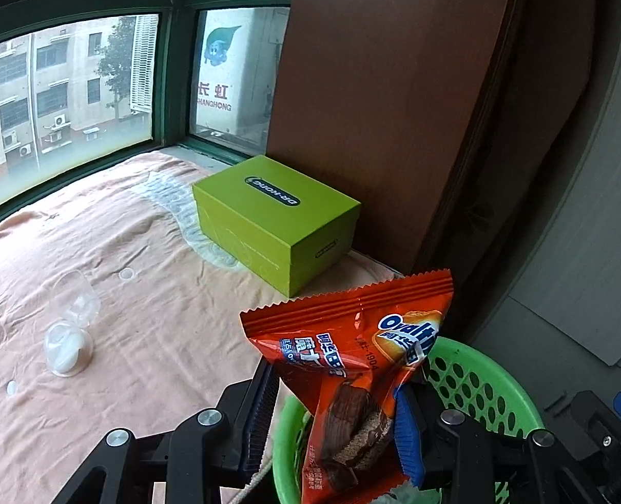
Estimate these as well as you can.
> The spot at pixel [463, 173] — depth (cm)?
37.3 cm
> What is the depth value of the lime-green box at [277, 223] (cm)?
37.5 cm
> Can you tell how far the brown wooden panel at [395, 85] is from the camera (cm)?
35.5 cm
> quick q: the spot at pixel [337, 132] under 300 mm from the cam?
No
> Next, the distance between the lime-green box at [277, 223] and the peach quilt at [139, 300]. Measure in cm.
20.4 cm
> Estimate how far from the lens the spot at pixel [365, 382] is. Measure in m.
0.098 m
